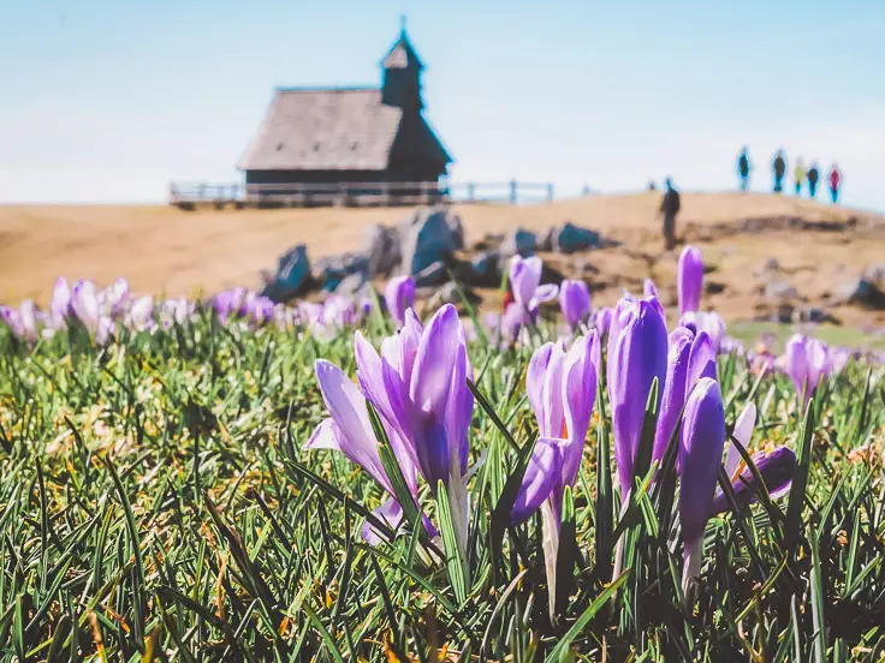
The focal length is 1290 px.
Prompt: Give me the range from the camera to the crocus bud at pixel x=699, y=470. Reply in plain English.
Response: That's 45.3cm.

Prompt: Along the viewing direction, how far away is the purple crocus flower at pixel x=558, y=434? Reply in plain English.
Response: The depth is 47.9cm.

